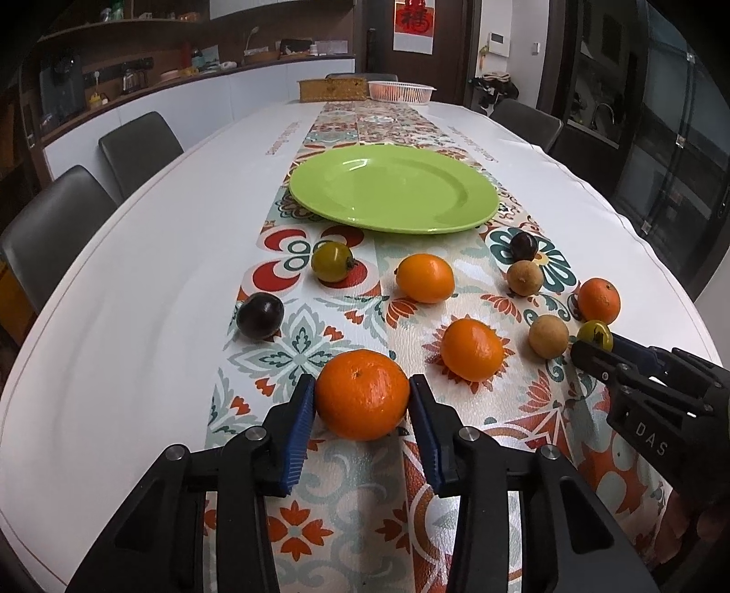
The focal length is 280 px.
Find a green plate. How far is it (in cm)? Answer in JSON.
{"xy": [475, 215], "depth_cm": 23.0}
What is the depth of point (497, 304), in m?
0.18
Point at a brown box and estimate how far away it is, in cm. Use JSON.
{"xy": [332, 89], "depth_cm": 81.8}
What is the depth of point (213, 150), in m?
0.46
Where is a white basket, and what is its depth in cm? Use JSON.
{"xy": [402, 90], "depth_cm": 80.9}
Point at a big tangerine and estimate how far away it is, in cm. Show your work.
Pixel: (363, 395)
Opposite edges: (316, 385), (407, 405)
Size in the image = √((407 − 316)² + (405 − 385)²) = 93 px
Actual size ≈ 3.7 cm
Distance = focal length × actual size / size in the image = 280 × 3.7 / 93 = 11.1 cm
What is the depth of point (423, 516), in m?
0.10
